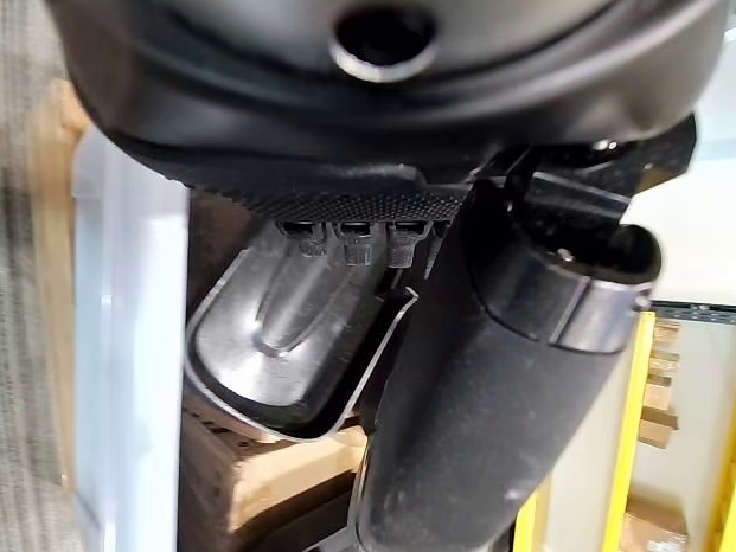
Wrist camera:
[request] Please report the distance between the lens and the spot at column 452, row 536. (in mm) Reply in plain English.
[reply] The distance from the camera to the spot at column 452, row 536 is 90 millimeters.
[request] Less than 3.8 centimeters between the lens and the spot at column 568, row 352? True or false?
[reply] false
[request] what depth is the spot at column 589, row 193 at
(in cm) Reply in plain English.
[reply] The distance from the camera to the spot at column 589, row 193 is 6.1 centimeters.
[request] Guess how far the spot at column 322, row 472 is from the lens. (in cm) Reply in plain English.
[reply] The spot at column 322, row 472 appears at a camera distance of 34.6 centimeters.
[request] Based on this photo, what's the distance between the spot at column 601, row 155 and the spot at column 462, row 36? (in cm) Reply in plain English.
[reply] The distance separating the spot at column 601, row 155 and the spot at column 462, row 36 is roughly 3.3 centimeters.
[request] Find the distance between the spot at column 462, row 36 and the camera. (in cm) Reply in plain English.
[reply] The range from the camera to the spot at column 462, row 36 is 4.3 centimeters.
